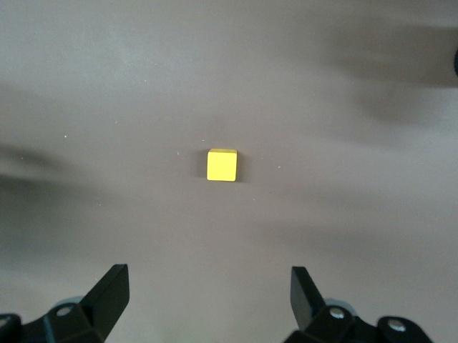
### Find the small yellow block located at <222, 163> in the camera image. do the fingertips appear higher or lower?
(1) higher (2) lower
2

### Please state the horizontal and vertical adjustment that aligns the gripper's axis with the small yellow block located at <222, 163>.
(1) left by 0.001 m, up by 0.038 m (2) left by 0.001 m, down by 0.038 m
1

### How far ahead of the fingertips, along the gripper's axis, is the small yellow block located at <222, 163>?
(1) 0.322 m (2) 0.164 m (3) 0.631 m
1

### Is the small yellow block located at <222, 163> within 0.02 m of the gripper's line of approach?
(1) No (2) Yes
1

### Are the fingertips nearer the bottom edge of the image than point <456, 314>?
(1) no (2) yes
1

